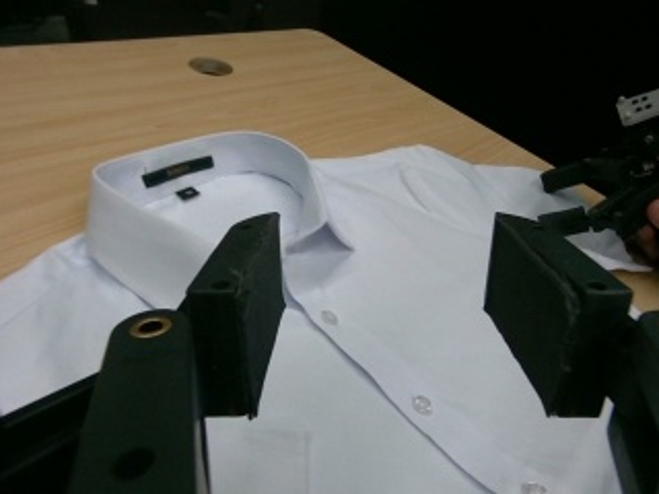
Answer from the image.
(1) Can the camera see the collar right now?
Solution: Yes
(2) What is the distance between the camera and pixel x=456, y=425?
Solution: 239 millimetres
